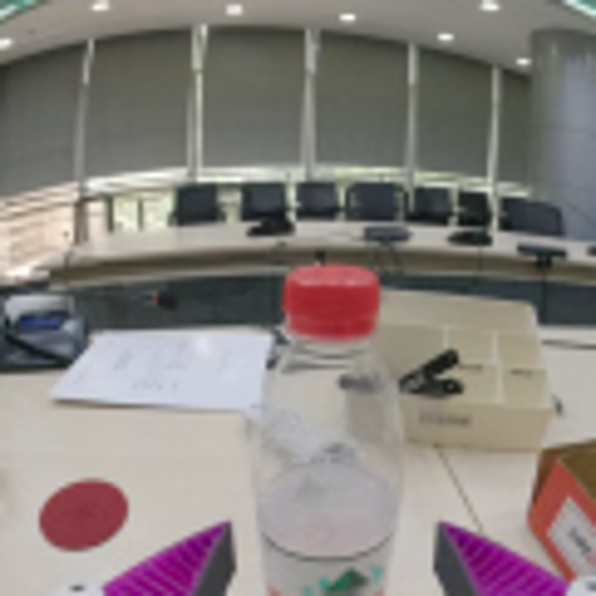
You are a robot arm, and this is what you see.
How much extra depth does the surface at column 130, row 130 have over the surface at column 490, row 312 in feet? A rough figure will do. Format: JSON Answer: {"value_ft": 13}
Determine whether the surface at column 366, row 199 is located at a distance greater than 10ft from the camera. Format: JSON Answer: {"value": true}
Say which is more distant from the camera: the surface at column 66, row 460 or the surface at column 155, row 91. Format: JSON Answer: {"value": "surface at column 155, row 91"}
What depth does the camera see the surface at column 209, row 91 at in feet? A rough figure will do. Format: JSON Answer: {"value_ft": 15}
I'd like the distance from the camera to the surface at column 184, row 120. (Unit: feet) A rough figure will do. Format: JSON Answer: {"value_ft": 15}
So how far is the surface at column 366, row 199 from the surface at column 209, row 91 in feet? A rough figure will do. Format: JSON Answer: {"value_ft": 8}
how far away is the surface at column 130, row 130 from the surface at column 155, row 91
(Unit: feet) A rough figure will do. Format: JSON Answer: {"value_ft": 2}
